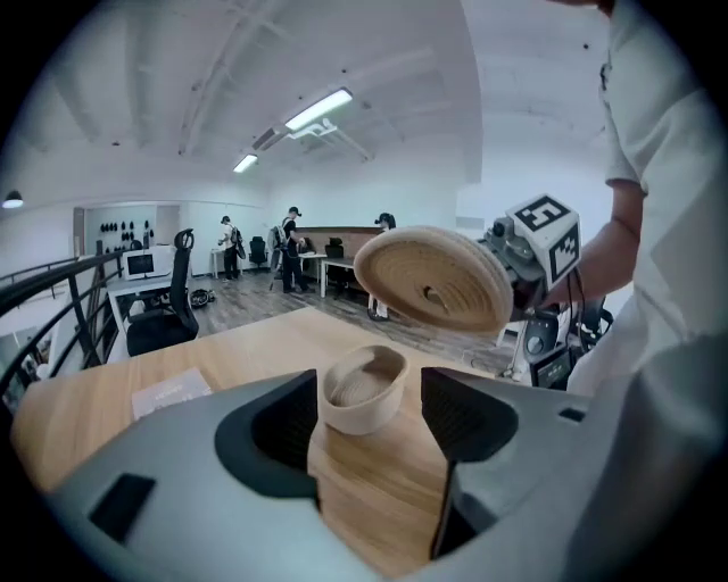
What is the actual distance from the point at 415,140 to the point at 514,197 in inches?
75.08

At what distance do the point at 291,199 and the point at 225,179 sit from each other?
7.208 ft

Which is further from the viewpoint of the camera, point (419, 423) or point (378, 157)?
point (378, 157)

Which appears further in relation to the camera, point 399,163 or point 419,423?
point 399,163

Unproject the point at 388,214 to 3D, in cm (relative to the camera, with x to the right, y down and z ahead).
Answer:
(30.1, -101.7, 225.8)

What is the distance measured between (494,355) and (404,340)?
3.743 ft

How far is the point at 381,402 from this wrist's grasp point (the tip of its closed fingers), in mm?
192

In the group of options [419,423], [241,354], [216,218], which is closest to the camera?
[419,423]

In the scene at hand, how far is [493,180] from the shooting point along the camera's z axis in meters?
1.94

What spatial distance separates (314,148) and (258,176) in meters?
2.71

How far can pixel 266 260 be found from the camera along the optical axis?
5.21 metres

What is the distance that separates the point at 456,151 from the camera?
2156 mm

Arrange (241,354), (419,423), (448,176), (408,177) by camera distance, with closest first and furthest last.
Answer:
(419,423), (241,354), (448,176), (408,177)

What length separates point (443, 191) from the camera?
7.997ft

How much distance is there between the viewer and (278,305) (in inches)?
106.42

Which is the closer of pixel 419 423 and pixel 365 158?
pixel 419 423

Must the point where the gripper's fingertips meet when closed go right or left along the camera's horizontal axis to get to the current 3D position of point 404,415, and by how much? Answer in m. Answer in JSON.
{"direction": "right", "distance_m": 0.069}

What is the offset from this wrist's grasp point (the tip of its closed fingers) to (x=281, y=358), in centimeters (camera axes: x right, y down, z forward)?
(-24.9, 14.8, 32.7)

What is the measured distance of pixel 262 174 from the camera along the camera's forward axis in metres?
4.30

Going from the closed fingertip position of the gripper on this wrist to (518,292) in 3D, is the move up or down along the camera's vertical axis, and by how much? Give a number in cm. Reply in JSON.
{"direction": "up", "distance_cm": 4.8}

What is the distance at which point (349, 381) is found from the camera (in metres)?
0.36

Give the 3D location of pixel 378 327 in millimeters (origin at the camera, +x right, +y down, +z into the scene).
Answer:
(157, 550, 2292)

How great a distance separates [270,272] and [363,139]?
4483 mm

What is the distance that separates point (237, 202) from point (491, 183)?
6229mm

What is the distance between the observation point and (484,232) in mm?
2141

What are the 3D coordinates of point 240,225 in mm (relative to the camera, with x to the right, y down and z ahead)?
(-3875, -1911, 4424)

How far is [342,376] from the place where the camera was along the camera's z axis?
36.5 centimetres
